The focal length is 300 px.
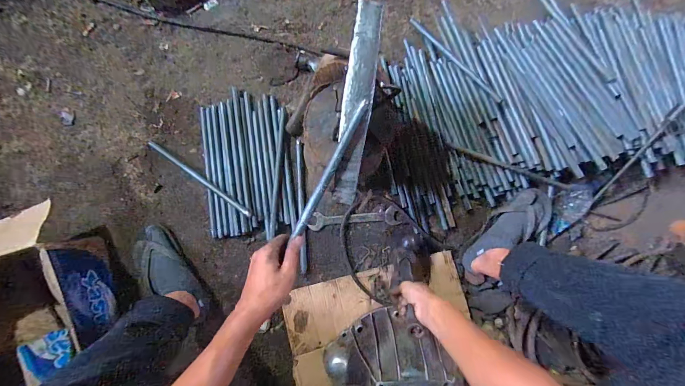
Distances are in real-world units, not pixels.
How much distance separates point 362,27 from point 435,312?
1.484ft

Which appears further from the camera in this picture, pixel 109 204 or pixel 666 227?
pixel 666 227

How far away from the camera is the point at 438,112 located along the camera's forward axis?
2.503ft

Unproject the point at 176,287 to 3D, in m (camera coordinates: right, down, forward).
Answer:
(-0.385, 0.220, 0.703)

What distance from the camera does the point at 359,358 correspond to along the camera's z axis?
2.140 feet

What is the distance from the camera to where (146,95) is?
2.580ft

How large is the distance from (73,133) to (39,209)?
0.672ft

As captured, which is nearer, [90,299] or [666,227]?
[90,299]

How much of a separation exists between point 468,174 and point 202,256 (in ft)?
2.235

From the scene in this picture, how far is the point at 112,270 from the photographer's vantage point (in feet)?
2.294

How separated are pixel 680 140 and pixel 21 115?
5.242 ft

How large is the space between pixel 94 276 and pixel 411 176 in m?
0.748

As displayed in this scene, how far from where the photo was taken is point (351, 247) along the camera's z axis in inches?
30.28

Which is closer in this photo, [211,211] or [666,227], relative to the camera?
[211,211]

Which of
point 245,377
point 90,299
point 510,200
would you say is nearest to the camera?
point 90,299

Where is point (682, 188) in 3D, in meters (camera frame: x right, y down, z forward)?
(0.946, -0.013, 0.843)

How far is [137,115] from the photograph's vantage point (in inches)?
30.78

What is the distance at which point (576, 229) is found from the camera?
2.581 ft

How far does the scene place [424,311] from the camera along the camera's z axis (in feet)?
1.665

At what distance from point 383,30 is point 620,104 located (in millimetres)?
601

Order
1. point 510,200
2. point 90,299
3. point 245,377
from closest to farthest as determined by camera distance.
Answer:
1. point 90,299
2. point 245,377
3. point 510,200

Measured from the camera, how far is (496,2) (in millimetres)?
877

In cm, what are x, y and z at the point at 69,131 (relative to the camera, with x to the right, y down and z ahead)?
(-67.6, -15.2, 75.0)
